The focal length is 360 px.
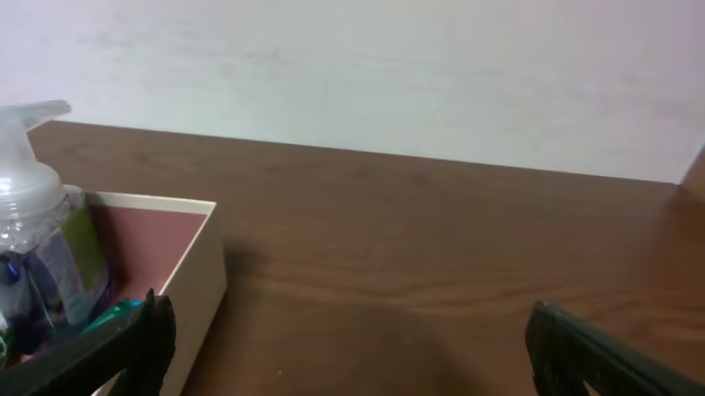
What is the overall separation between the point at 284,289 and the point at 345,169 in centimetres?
25.7

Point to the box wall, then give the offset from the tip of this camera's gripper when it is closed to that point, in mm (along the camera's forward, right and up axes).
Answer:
(198, 288), offset (159, -107, -31)

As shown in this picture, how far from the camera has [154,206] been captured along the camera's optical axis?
0.278 meters

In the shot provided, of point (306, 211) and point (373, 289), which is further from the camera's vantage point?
point (306, 211)

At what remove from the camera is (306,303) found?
31.8 cm

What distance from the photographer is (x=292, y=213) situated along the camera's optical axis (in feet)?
1.427

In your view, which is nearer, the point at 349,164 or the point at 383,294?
the point at 383,294

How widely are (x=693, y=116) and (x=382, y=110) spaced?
48.4cm

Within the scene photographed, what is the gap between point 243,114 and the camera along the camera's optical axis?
1.953 ft

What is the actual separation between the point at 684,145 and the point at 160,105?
86.6 cm

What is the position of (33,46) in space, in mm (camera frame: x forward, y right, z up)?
(557, -496, 236)

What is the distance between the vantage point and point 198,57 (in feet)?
1.805

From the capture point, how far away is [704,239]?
467 mm

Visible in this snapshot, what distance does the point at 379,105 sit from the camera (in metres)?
0.573

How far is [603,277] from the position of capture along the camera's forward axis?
1.253ft

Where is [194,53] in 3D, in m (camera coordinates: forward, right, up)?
(0.548, -0.239, 0.221)

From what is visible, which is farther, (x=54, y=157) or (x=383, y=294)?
(x=54, y=157)

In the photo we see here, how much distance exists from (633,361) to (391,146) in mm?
558
